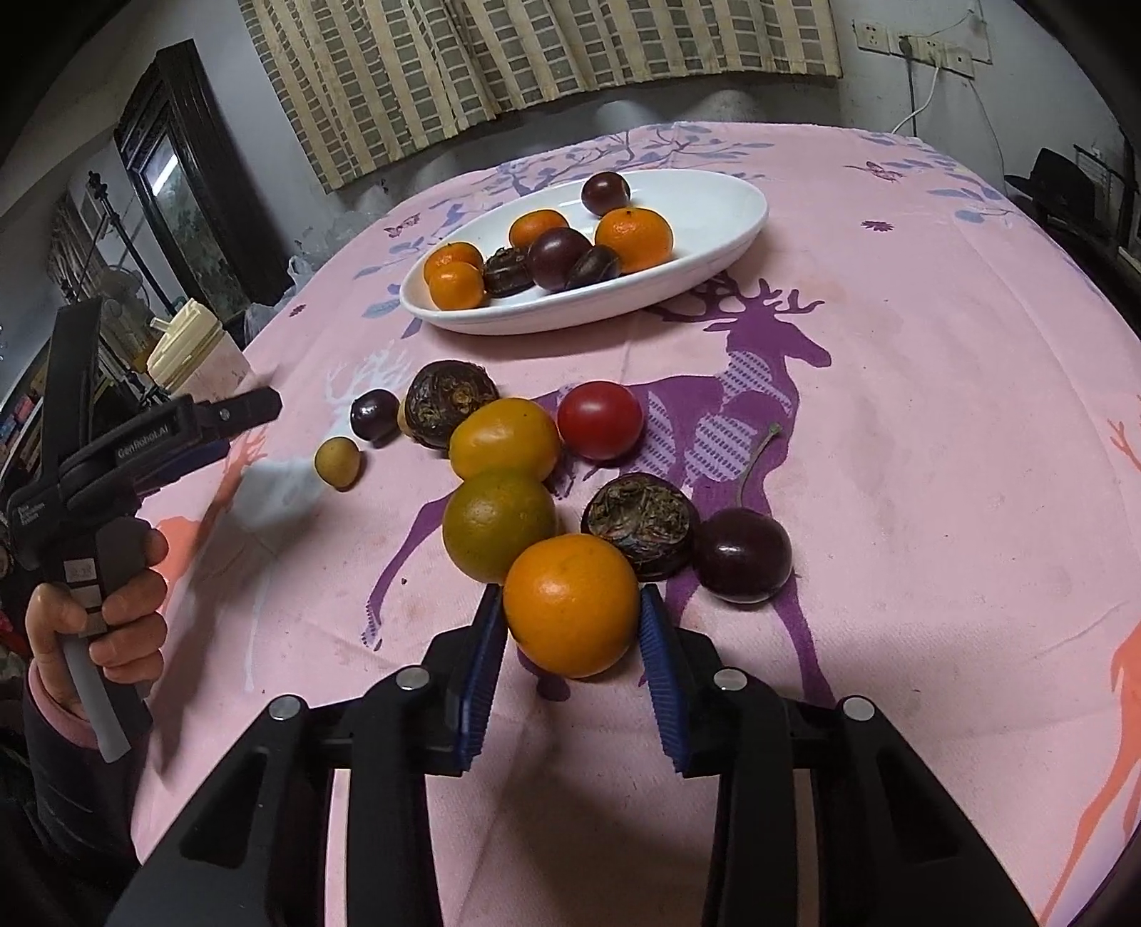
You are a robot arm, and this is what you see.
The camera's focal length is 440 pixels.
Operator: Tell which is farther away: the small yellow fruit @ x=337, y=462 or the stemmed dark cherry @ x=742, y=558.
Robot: small yellow fruit
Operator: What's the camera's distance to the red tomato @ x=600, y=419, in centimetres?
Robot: 15.5
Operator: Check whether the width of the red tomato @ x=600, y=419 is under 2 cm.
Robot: No
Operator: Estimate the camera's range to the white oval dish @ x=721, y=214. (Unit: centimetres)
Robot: 25.7
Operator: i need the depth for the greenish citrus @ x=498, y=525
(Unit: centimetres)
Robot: 12.7
